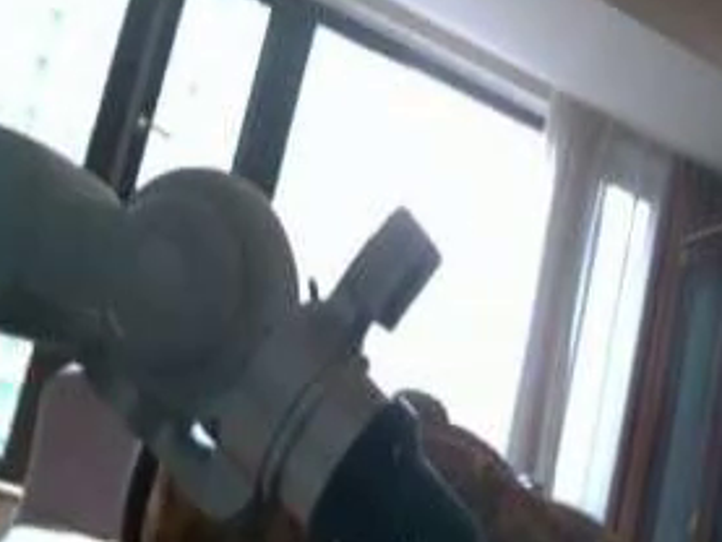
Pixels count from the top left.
What distance separates pixel (606, 415) from pixel (50, 27) in centimetres? Answer: 291
Is pixel (718, 199) less than 530cm away from where the picture was taken? Answer: yes
What's the camera's distance to pixel (673, 102) in centimetres? Answer: 356
Please report the distance between the lens and pixel (50, 27). Report lengths in centimetres. Answer: 417
Tell me which of pixel (671, 56) and pixel (606, 415) sits nearer to the lens. Answer: pixel (671, 56)
Depth-wise, pixel (43, 436) or pixel (551, 256): which comes first? Answer: pixel (43, 436)
